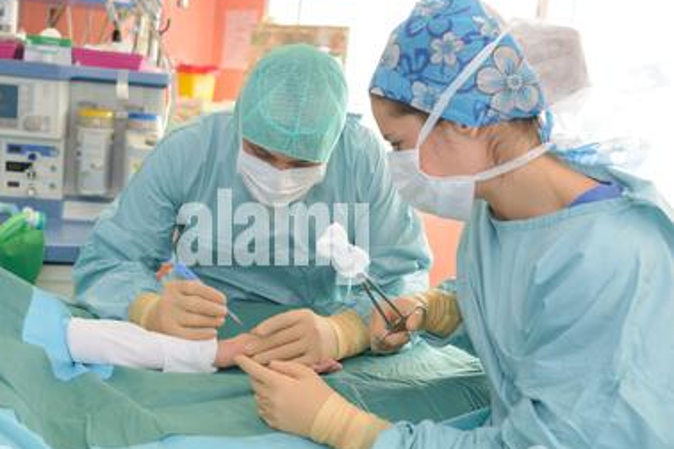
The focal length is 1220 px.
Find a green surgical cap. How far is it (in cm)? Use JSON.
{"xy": [295, 104], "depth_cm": 207.0}
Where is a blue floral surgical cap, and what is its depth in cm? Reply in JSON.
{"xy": [450, 54], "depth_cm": 165.6}
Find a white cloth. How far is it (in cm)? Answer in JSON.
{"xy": [136, 346], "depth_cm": 190.3}
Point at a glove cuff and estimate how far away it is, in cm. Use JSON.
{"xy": [346, 428], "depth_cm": 168.0}
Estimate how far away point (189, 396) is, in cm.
179.5
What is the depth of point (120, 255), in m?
2.257
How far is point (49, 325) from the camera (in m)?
1.867
